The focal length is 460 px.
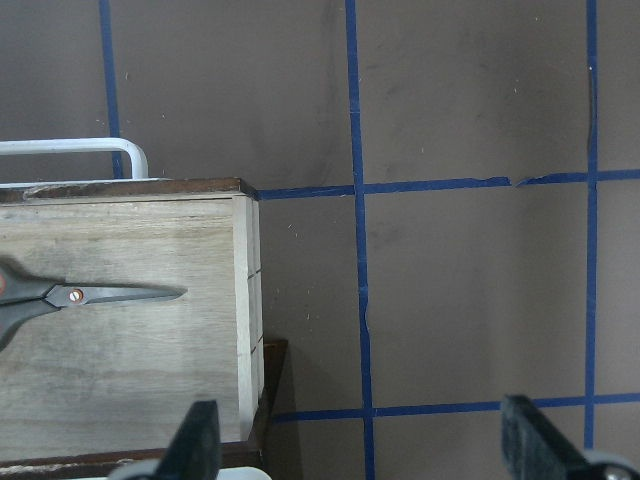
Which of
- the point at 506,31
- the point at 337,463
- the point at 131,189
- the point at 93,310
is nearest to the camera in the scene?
the point at 131,189

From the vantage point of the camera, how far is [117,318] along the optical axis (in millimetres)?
363

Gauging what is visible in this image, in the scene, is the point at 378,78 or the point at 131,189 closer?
the point at 131,189

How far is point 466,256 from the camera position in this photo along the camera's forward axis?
0.480m

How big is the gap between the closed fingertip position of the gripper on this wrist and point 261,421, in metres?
0.176

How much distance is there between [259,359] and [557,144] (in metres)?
0.360

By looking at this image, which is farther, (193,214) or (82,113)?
(82,113)

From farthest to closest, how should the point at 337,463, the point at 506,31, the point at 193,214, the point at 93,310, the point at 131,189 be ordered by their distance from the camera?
the point at 337,463, the point at 506,31, the point at 93,310, the point at 193,214, the point at 131,189

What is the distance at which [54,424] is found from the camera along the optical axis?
1.200 feet

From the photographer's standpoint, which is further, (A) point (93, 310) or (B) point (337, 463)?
(B) point (337, 463)

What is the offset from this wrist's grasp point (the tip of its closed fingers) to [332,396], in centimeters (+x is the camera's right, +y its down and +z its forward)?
(0.0, 10.7, 33.5)

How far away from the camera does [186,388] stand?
0.364 metres

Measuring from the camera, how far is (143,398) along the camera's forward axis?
364mm

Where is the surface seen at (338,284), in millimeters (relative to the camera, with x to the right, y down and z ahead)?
(18, 45, 483)

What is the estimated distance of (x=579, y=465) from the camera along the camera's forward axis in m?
0.109

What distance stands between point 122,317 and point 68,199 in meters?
0.109

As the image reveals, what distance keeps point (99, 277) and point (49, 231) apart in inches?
2.10

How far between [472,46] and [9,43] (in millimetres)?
460

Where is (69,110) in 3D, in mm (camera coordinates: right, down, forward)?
(-253, -132, 466)

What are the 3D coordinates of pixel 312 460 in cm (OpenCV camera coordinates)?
(-1.0, 23.7, 50.2)

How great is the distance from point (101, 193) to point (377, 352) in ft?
1.034

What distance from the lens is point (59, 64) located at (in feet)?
1.513

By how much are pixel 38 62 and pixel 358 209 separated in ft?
1.156

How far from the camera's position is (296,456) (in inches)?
19.73

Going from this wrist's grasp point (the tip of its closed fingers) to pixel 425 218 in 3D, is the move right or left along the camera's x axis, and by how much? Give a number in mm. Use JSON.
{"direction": "right", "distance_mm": 94}

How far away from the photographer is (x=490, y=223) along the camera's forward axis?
477 mm

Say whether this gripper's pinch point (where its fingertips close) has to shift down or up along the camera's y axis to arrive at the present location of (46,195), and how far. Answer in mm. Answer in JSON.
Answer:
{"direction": "up", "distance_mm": 87}
